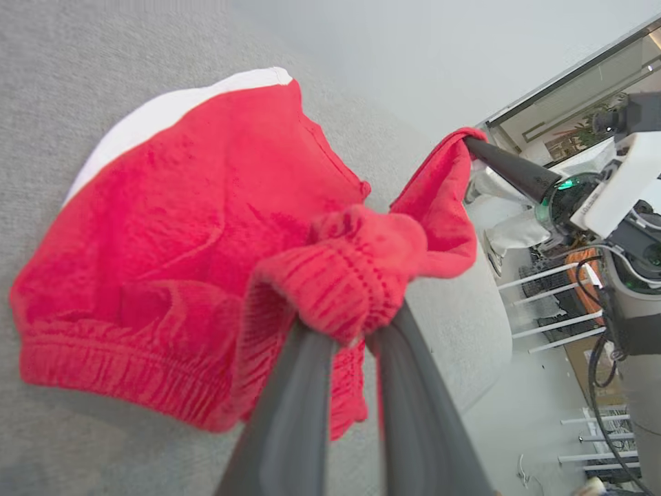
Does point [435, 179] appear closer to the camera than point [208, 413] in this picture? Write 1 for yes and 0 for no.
0
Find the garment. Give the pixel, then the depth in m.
[192, 227], 0.198 meters
